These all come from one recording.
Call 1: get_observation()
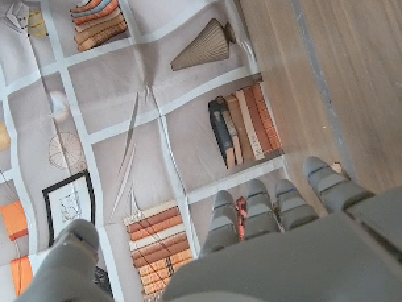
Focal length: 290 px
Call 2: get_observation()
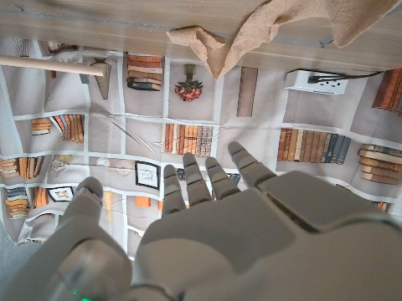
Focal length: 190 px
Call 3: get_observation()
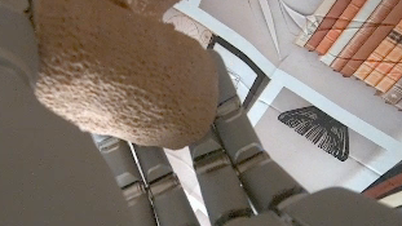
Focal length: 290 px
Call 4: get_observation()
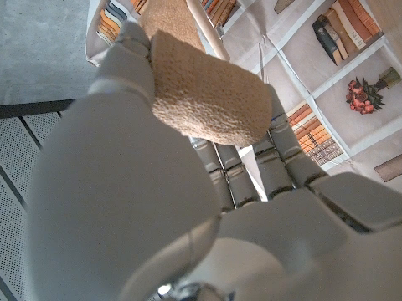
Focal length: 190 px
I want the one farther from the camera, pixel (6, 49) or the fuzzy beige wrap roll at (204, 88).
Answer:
pixel (6, 49)
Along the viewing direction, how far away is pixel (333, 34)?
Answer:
448 millimetres
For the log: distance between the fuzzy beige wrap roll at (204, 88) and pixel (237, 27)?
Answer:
565 millimetres
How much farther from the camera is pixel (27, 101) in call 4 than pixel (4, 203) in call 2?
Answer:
530 millimetres
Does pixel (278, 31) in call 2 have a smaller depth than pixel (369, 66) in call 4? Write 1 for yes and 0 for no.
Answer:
1
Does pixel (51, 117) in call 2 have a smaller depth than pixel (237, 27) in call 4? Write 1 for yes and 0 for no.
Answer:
0
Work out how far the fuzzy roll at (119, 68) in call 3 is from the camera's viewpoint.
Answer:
102 millimetres
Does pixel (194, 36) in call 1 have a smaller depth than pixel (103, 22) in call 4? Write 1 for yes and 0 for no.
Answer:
1
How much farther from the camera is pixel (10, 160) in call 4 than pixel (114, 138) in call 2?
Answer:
449 millimetres
